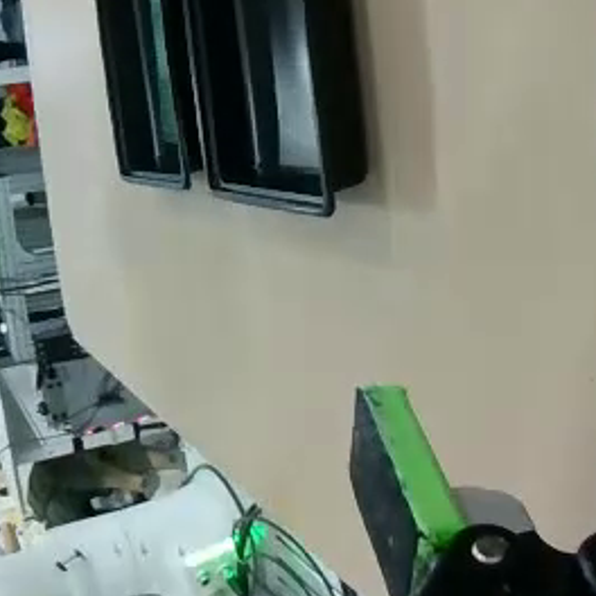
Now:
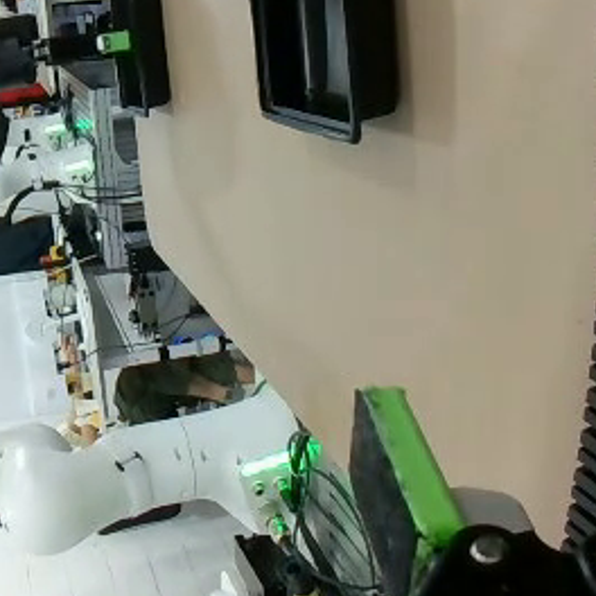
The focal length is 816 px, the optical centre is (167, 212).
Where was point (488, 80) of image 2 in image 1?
[473, 141]
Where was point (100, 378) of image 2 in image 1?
[14, 473]
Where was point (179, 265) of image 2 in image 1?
[106, 352]
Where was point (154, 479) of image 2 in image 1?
[96, 577]
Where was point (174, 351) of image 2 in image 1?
[88, 441]
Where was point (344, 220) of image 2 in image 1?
[304, 296]
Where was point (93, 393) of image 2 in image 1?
[8, 490]
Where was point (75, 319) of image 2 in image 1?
out of view
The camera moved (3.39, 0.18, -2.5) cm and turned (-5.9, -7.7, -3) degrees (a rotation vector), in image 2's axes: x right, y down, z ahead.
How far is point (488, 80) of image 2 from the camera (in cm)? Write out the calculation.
Match in image 1: (473, 141)
Lens distortion: too large to triangulate
Depth ≈ 31.3 cm
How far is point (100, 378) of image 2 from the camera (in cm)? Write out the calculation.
Match in image 1: (14, 473)
Lens distortion: too large to triangulate
Depth ≈ 266.4 cm
